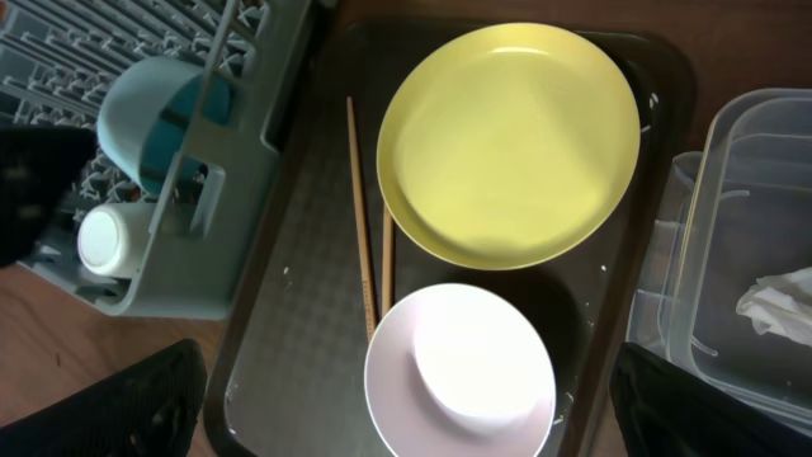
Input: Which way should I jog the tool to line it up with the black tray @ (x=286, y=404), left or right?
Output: left
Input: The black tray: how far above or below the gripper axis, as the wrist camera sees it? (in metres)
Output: down: 0.208 metres
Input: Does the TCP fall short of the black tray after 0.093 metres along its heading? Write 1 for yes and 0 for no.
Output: 1
